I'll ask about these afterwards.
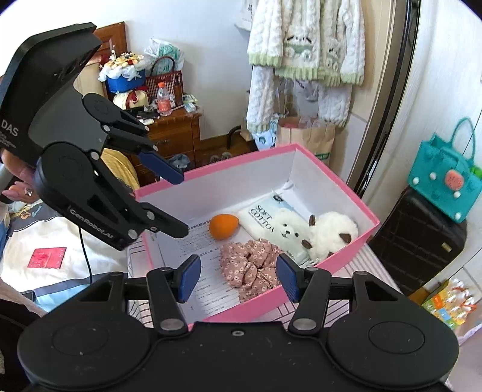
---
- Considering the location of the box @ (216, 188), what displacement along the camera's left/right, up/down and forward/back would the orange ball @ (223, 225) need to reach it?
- 1.1cm to the left; 6.0cm up; 0.8cm forward
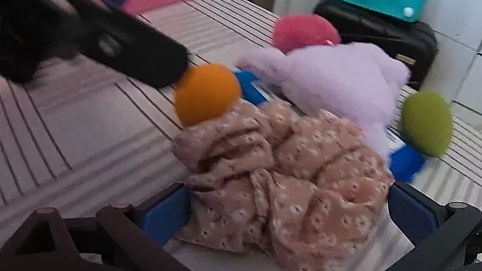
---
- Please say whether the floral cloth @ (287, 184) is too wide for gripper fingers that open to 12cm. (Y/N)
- N
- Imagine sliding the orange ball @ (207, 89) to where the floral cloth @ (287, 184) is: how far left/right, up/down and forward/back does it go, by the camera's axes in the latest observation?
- 4.4cm to the right; 4.1cm down; 5.6cm back
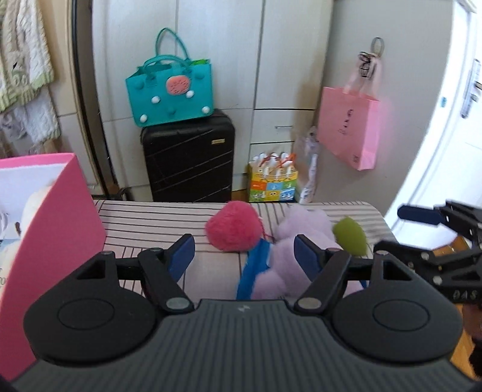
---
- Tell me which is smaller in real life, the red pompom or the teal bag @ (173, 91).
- the red pompom
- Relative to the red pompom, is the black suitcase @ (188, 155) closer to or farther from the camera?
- farther
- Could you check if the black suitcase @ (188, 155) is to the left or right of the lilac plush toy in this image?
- left
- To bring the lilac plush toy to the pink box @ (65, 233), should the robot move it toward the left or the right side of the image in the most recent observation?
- left
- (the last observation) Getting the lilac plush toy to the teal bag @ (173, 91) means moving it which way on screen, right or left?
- left
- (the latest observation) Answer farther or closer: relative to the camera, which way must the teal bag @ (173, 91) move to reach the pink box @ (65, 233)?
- closer
